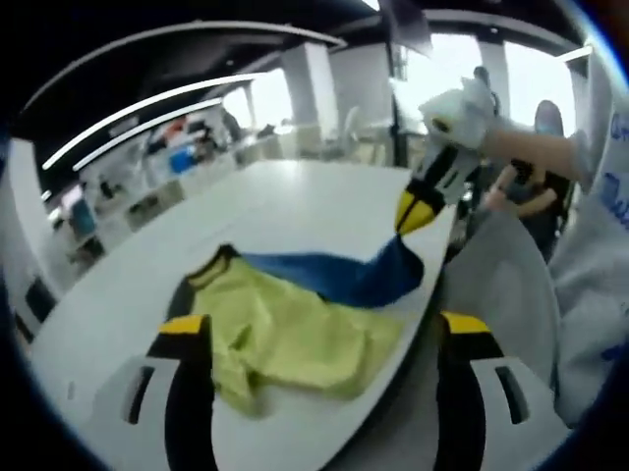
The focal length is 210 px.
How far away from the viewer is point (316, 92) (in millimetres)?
3773

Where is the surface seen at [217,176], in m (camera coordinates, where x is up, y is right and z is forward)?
(0.663, -1.278, 2.268)

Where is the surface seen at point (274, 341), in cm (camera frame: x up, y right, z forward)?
(-16.3, -7.0, 26.9)

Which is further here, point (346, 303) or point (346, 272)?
point (346, 272)

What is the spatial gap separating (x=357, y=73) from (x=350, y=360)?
5.670 meters

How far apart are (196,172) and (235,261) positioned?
2.175 metres

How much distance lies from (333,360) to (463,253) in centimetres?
25.9

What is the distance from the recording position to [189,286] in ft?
1.266

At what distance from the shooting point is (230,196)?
824mm

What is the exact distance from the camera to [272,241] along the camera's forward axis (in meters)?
0.495

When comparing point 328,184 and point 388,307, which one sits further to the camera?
point 328,184

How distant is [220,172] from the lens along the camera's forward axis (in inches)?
90.02

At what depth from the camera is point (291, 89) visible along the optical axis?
399.5 centimetres

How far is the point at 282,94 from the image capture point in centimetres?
420.5

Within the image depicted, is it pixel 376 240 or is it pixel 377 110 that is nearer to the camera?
pixel 376 240

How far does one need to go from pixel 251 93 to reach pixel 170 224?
558.0cm

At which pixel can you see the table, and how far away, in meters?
(296, 196), 0.700 meters

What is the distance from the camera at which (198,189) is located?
6.925 ft

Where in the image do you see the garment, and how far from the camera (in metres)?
[296, 324], 0.292 metres
